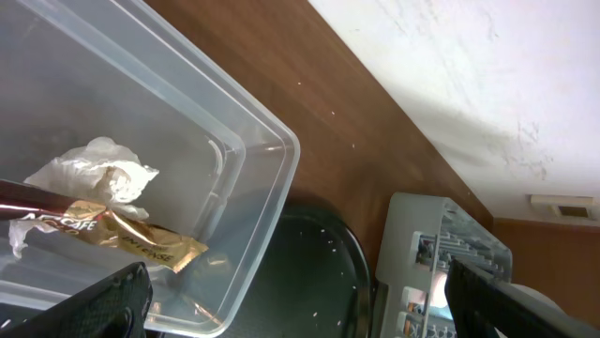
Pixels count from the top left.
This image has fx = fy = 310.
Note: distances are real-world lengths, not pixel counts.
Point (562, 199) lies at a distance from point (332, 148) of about 682 millimetres.
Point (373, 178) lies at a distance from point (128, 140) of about 407 millimetres.
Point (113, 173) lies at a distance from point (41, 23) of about 139 millimetres.
